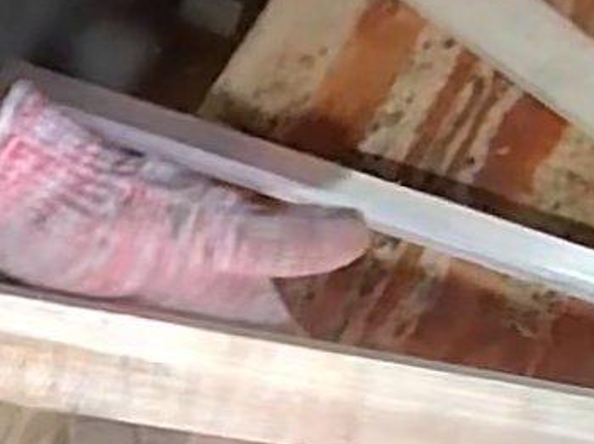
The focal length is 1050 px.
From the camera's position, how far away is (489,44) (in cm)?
52.4

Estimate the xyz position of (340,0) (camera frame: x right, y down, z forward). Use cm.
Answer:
(2.3, -11.5, 54.9)

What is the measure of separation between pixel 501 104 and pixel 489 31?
0.037 metres

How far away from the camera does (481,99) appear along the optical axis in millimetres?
533

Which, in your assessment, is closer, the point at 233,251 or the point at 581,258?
the point at 233,251

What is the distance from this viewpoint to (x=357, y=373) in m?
0.395

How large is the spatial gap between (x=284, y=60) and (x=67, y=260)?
7.73 inches

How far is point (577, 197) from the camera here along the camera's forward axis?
514 millimetres

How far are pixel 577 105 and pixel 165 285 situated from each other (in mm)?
237

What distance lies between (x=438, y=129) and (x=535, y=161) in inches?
2.03

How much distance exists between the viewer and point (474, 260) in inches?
20.05

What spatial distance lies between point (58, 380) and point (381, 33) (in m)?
0.253

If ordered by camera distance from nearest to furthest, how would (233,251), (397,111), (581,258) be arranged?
(233,251) < (581,258) < (397,111)

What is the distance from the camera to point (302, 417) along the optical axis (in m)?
0.396

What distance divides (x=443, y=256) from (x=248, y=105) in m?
0.126

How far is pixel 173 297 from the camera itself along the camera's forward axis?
15.93 inches

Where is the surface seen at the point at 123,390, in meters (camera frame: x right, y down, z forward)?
(-0.063, 0.062, 0.392)

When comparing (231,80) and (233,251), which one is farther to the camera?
(231,80)

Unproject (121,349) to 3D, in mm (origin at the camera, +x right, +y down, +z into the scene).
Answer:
(-63, 47, 388)

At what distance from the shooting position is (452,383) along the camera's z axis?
401 millimetres

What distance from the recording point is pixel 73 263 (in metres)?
0.391

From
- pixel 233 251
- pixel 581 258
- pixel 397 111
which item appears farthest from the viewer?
pixel 397 111
